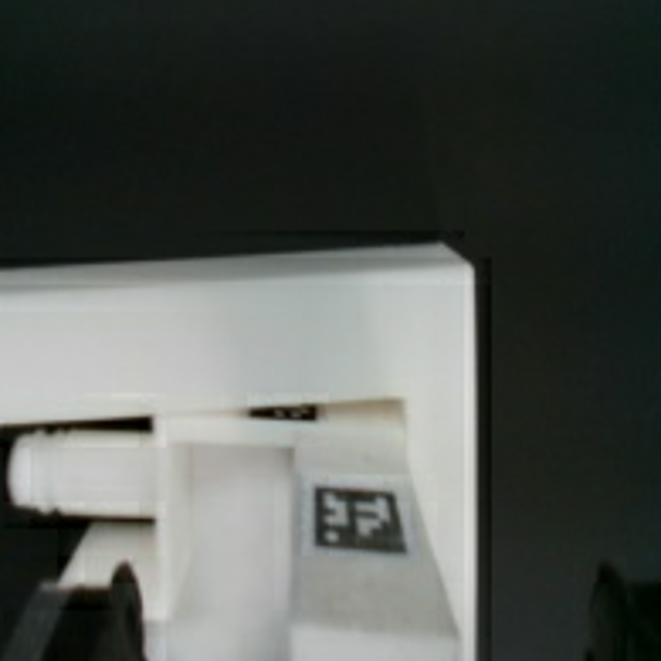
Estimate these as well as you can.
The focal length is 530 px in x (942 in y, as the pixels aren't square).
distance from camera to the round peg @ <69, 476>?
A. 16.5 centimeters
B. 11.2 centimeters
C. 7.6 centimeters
A
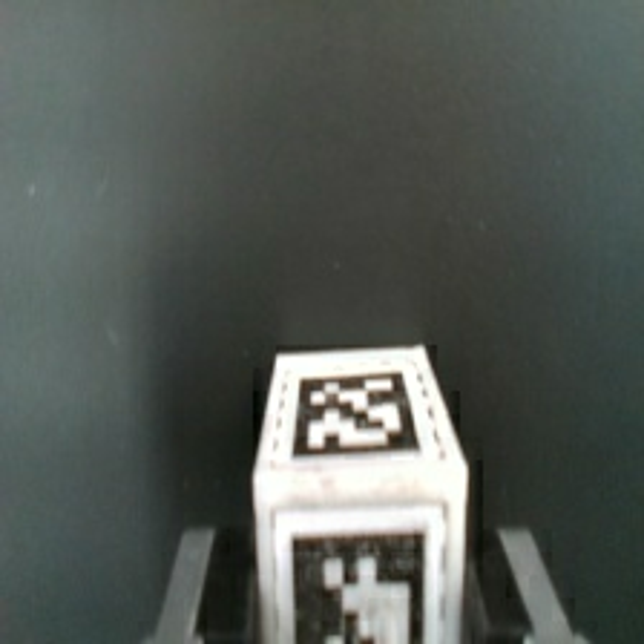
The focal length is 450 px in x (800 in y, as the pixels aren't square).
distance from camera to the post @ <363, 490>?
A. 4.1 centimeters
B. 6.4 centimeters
B
